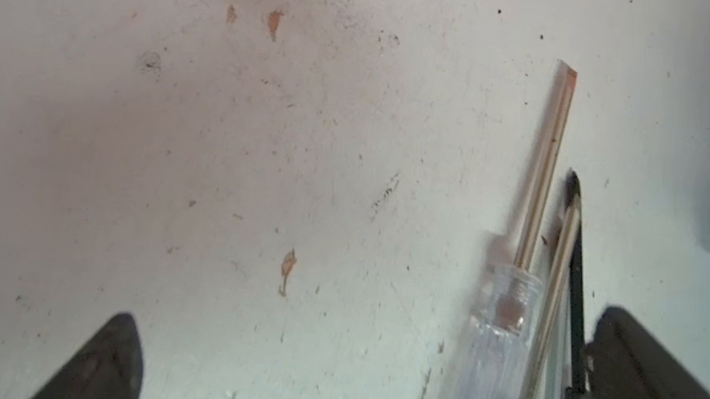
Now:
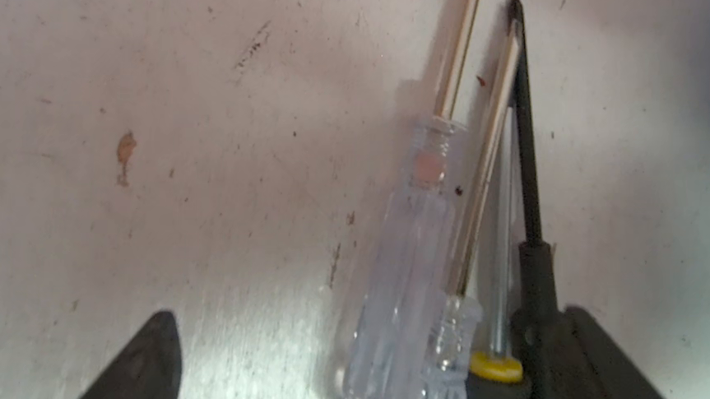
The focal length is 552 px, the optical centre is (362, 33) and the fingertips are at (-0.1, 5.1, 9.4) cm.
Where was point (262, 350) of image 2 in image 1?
out of view
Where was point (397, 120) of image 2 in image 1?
[483, 266]
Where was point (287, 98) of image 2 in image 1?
[405, 237]
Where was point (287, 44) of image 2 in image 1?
[410, 192]
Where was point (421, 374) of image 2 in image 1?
out of view
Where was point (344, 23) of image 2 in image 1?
[451, 180]
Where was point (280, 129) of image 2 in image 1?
[398, 263]
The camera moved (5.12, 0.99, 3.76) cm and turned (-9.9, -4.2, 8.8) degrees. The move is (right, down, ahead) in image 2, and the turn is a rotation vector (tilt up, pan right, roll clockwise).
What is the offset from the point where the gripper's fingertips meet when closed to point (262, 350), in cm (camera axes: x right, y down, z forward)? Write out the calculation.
Same point in image 1: out of view, so can't triangulate
Depth by eye ≈ 13.2 cm
Right of the camera ≈ -2.4 cm
Down from the camera ≈ 7.1 cm
From the fingertips = (right, down, depth) − fingertips = (-2.4, 7.1, 13.2) − (-0.1, 5.1, 9.4) = (-2.3, 2.0, 3.8) cm
Between the fingers? no
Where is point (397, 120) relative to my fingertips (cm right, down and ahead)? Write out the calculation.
Same point in image 1: (483, 266)
Lens distortion: small
Corrected for the turn = (483, 266) rotated by (9.9, 4.2, -8.8) degrees = (545, 141)
Parallax in x = 545 − 397 = 148 px
Pixels from centre = 545 − 362 = 183 px
Depth = (focal length × move right − pixels from centre × move ahead) ÷ parallax = (552 × 5.12 − 183 × 3.76) ÷ 148 = (2826.24 − 688.08) ÷ 148 = 2138.16 ÷ 148 = 14.4 cm
Right of the camera ≈ 0.9 cm
Down from the camera ≈ 2.1 cm
From the fingertips = (right, down, depth) − fingertips = (0.9, 2.1, 14.4) − (-0.1, 5.1, 9.4) = (1.0, -3.0, 5.0) cm
Between the fingers? no
